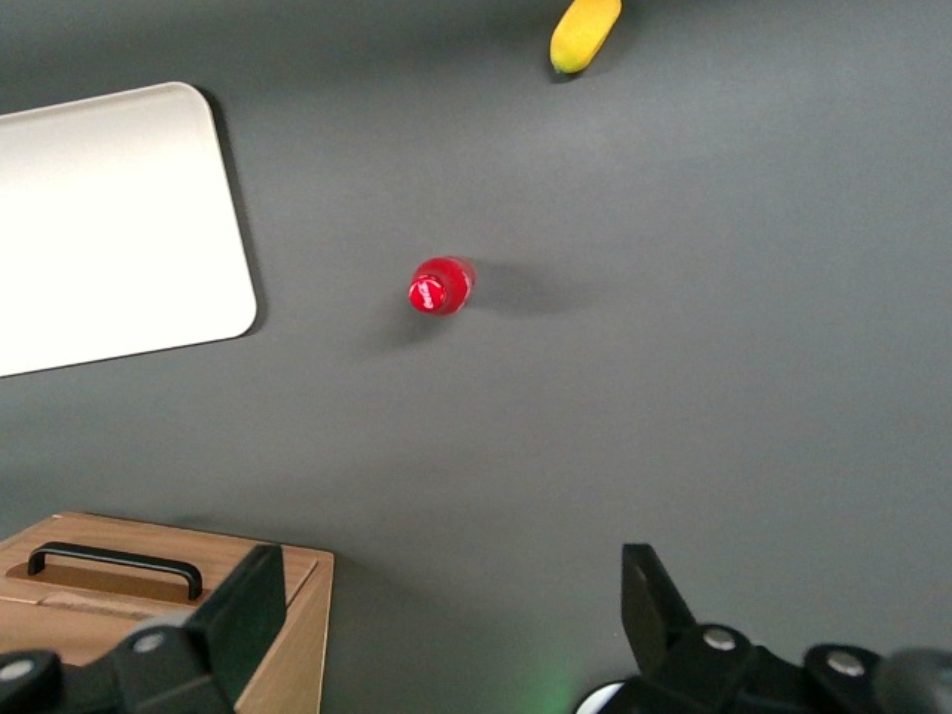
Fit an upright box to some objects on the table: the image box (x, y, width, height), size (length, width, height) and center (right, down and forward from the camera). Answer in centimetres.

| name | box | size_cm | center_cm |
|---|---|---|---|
| red bottle | [408, 256, 68, 59] | [4.8, 4.5, 14.7] | [-2.8, -6.9, 53.9] |

